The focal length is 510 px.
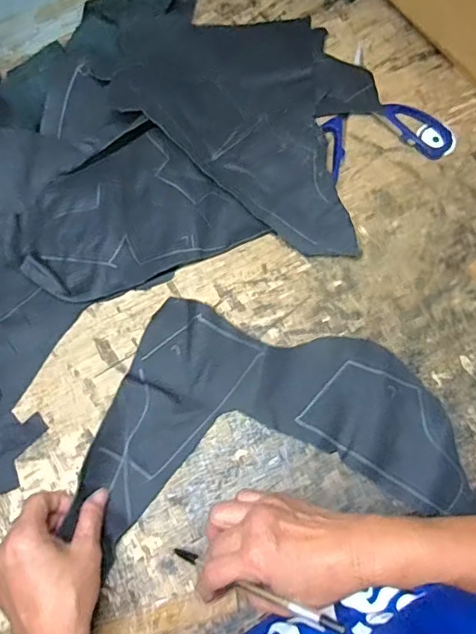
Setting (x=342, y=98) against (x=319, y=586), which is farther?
(x=342, y=98)

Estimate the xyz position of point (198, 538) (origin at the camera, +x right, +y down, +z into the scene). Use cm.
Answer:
(-3.2, 18.0, 41.5)

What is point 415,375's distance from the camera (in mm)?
457

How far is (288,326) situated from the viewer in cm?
47.1

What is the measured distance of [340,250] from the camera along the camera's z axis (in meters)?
0.479

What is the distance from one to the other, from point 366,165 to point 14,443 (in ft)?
1.388

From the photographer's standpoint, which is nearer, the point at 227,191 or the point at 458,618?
the point at 458,618

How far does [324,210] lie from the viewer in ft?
1.599

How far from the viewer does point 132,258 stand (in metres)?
0.480

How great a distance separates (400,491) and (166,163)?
368 millimetres

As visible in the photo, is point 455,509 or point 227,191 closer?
point 455,509

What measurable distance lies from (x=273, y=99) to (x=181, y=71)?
9.9 centimetres

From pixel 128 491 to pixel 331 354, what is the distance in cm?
20.8

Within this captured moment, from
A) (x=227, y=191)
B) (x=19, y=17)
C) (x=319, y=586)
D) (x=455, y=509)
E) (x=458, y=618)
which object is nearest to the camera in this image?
(x=458, y=618)

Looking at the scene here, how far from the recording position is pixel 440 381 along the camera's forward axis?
0.456 m

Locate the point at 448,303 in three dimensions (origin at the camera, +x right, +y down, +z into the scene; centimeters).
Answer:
(19.6, -1.2, 48.0)

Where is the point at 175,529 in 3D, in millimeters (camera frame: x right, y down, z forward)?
(-50, 172, 415)

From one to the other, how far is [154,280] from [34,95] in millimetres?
225

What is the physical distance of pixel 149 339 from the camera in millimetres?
463

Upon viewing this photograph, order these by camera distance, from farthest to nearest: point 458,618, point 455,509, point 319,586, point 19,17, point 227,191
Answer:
point 19,17, point 227,191, point 455,509, point 319,586, point 458,618

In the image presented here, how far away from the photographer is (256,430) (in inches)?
17.36

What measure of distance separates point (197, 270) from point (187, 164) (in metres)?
0.106

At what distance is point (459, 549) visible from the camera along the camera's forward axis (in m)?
0.335
